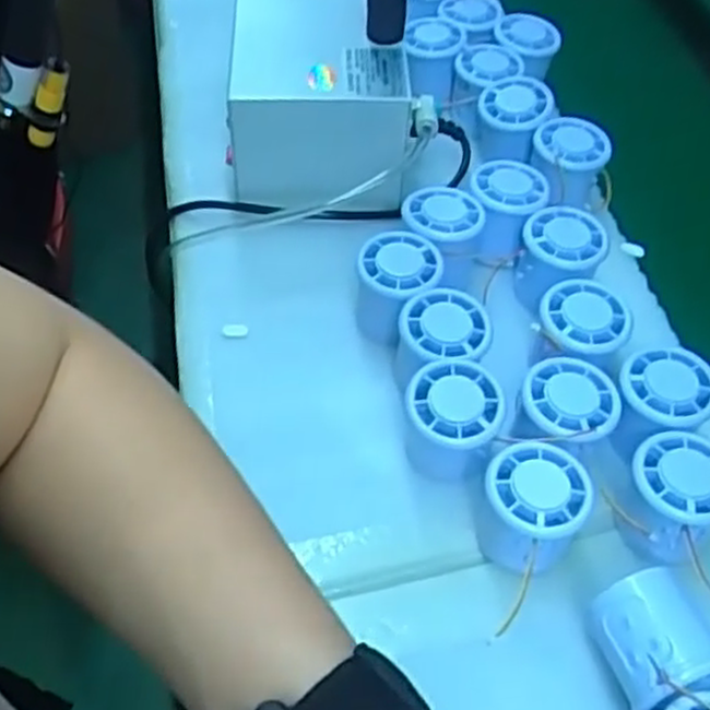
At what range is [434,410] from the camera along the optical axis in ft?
1.615

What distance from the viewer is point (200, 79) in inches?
34.07

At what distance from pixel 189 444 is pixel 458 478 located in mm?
281

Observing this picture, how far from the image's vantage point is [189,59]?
2.794ft

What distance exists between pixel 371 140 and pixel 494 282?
134mm

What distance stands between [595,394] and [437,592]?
0.145 metres

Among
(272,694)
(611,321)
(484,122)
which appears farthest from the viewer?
(484,122)

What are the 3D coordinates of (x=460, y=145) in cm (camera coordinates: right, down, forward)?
(8.6, -17.1, 70.5)

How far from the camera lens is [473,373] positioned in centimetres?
50.3

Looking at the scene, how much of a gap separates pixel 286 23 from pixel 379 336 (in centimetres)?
30.7

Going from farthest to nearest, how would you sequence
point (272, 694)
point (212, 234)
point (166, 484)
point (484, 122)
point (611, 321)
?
1. point (484, 122)
2. point (212, 234)
3. point (611, 321)
4. point (166, 484)
5. point (272, 694)

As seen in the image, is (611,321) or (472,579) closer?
(472,579)

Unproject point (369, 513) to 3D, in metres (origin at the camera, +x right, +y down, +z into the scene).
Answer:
(0.009, 0.095, 0.518)

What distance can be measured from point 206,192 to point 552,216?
0.857 feet

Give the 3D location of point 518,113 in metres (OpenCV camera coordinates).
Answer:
(0.127, -0.189, 0.671)

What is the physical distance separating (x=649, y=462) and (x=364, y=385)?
188mm

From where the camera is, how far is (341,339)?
597mm

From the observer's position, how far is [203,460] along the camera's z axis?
0.894 ft

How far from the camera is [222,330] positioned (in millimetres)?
586

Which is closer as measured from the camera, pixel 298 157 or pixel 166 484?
pixel 166 484

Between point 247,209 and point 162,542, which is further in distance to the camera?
point 247,209

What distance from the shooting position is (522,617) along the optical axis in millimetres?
464

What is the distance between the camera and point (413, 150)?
0.621m
